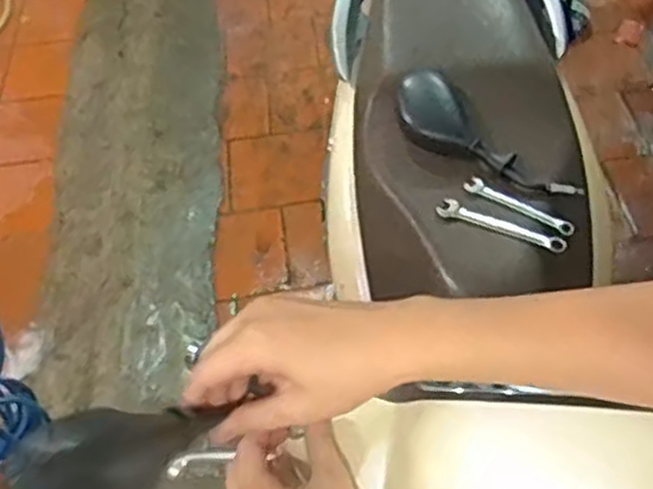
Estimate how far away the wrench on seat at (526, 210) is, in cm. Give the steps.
Endpoints: (466, 182), (573, 233)
Physical size ≈ 15.8 cm
Size in pixels = √((573 - 466)² + (233 - 182)²) = 119 px
Focal length ≈ 770 px
Distance = focal length · physical size / size in pixels = 770 · 15.8 / 119 = 102.2 cm
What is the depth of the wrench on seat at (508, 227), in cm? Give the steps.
Endpoints: (437, 205), (567, 245)
Physical size ≈ 17.7 cm
Size in pixels = √((567 - 437)² + (245 - 205)²) = 136 px
Distance = focal length · physical size / size in pixels = 770 · 17.7 / 136 = 100.2 cm
